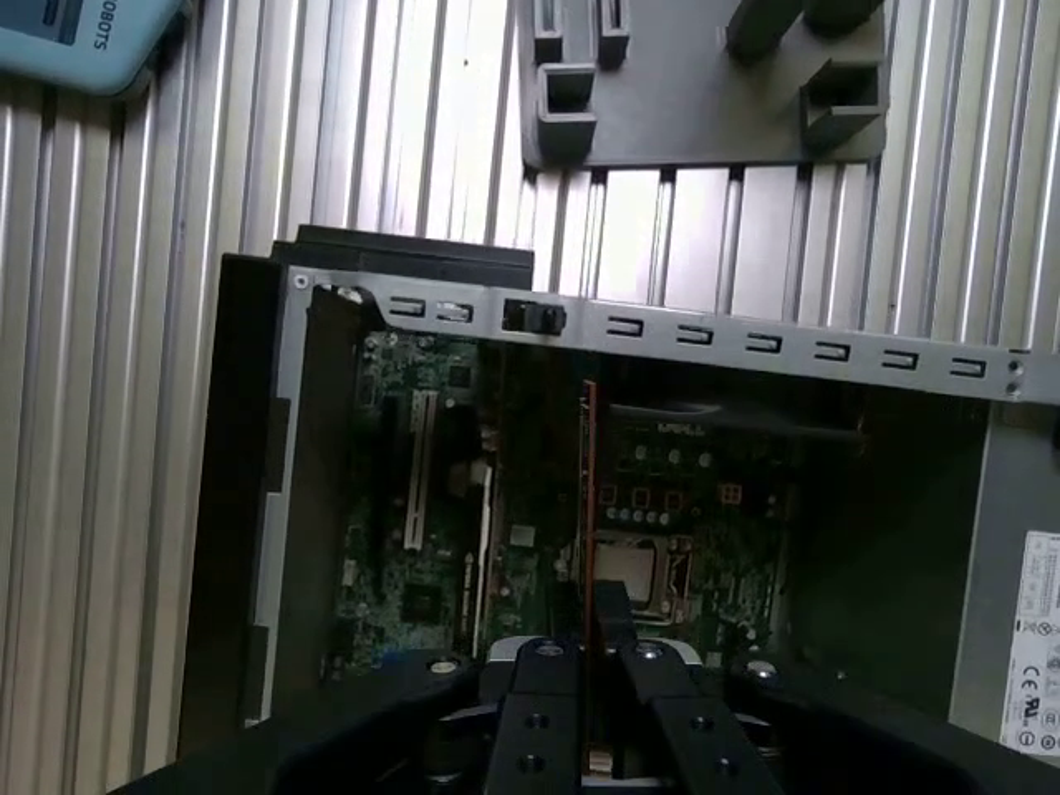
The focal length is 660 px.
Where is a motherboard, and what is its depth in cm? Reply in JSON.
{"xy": [487, 562], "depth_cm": 30.2}
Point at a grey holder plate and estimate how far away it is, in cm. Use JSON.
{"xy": [674, 103], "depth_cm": 36.7}
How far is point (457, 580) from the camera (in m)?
0.370
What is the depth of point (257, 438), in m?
0.210
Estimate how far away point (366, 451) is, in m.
0.364
